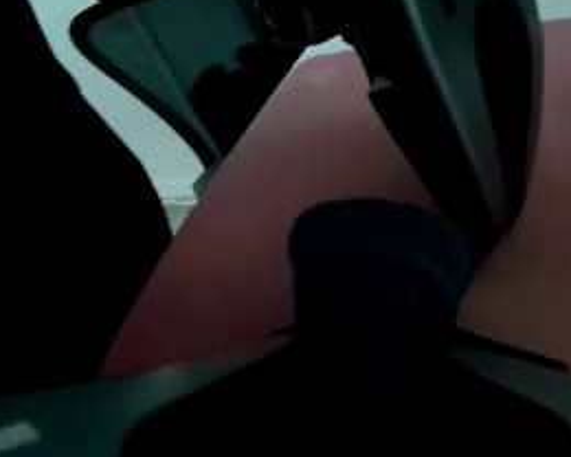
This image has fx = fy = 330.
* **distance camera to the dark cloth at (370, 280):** 0.098 m
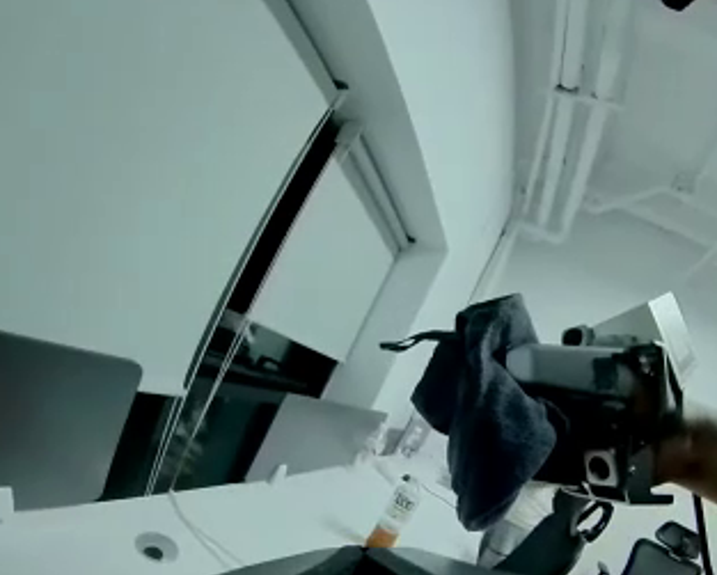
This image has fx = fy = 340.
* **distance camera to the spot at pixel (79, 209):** 0.433 m
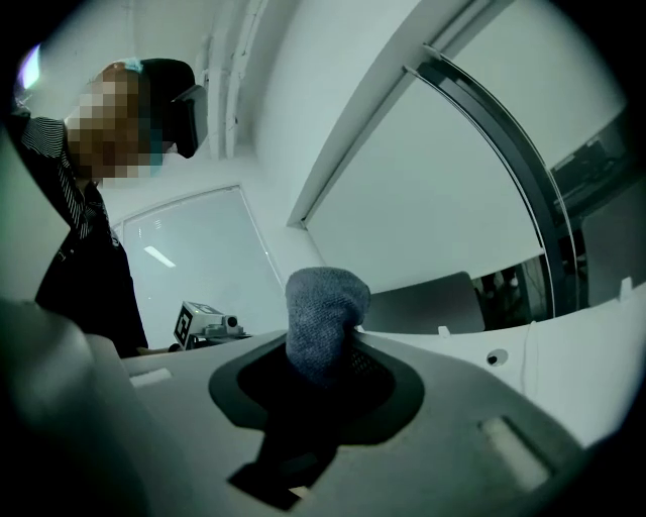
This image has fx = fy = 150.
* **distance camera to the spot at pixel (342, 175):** 0.786 m
